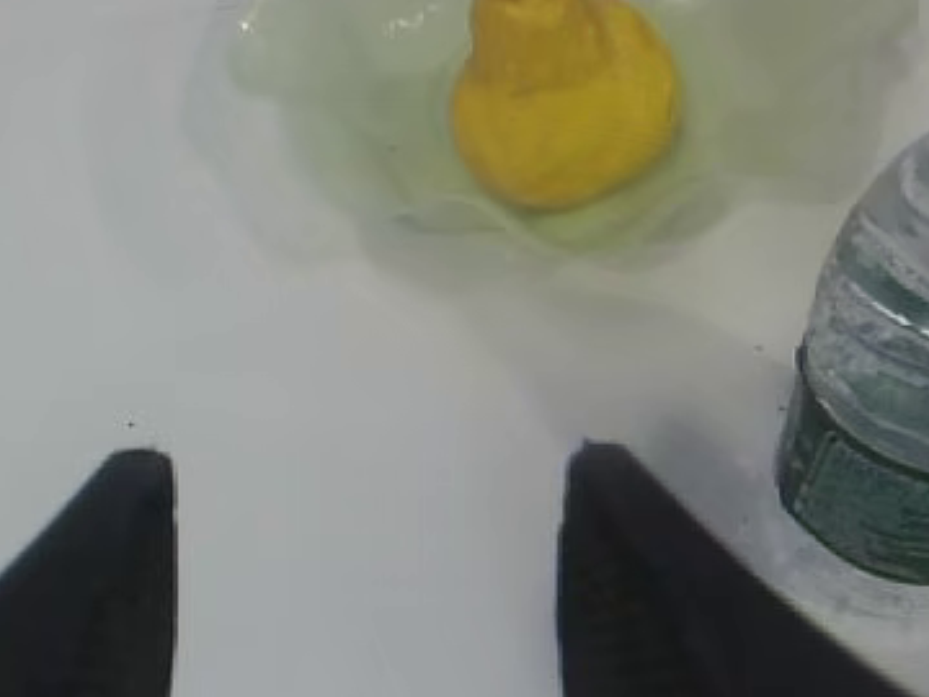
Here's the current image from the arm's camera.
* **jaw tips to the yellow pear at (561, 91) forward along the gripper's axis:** 10.9 in.
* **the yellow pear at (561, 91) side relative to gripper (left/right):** Right.
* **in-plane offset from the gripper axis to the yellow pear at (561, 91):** Right by 2.5 in, down by 1.4 in.
